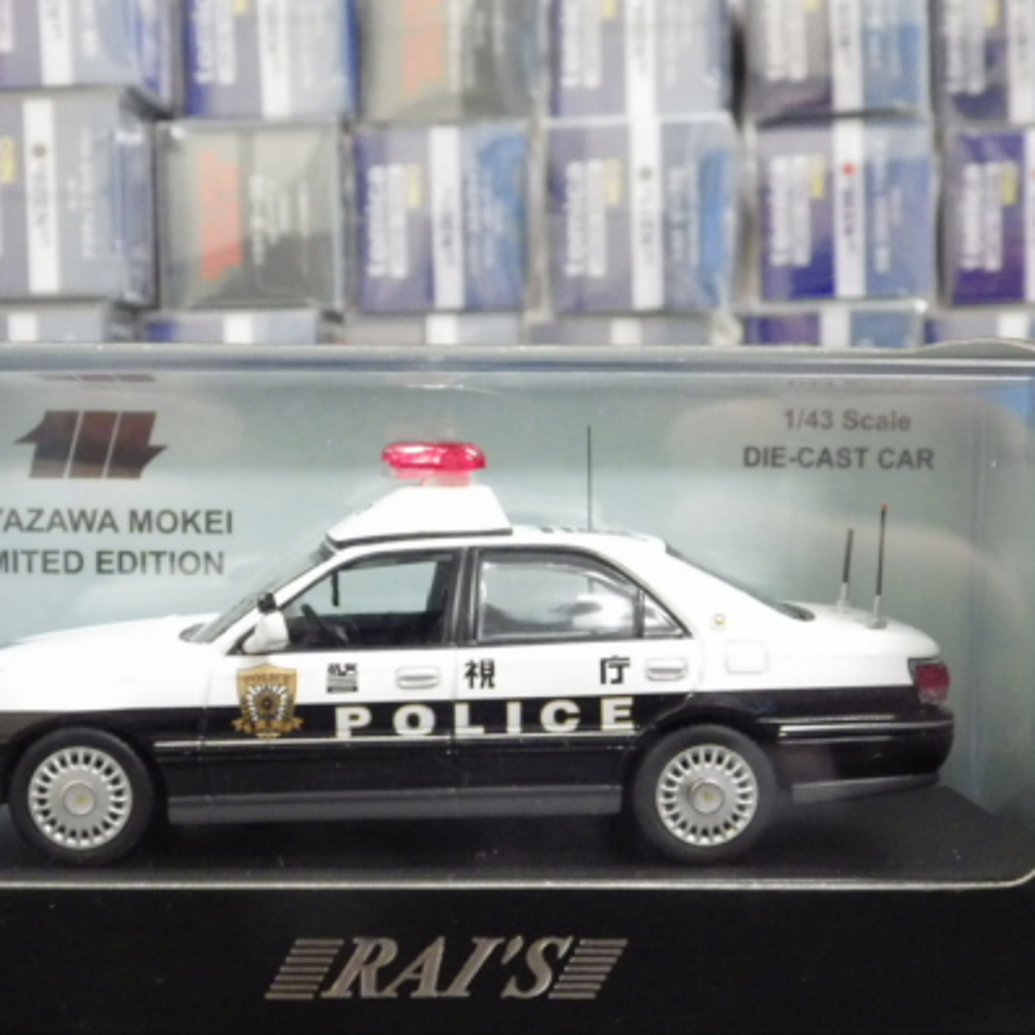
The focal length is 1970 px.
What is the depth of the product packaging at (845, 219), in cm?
49.4
